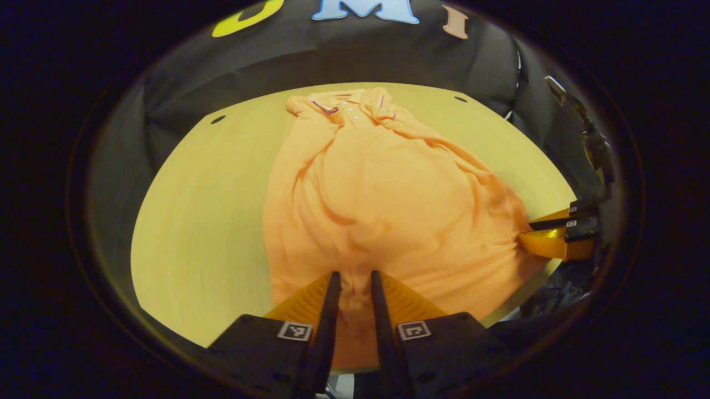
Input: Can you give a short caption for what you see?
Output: Two grippers work on a garment spread out on a table, seen through a fisheye lens.
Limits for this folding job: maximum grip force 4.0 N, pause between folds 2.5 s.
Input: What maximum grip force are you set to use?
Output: 4.0 N
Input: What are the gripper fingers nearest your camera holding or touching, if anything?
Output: Apparently the garment's near edge
Input: Work out which of the spot at 244,103 and the spot at 257,195 is closer to the camera.
Output: The spot at 257,195 is closer.
Input: Depth reading at the orange polo shirt located at 377,194? Roughly is fine.
Output: The depth is 206 mm.
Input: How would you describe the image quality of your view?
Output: It is a wide fisheye view with dark, vignetted corners and a slightly soft focus.
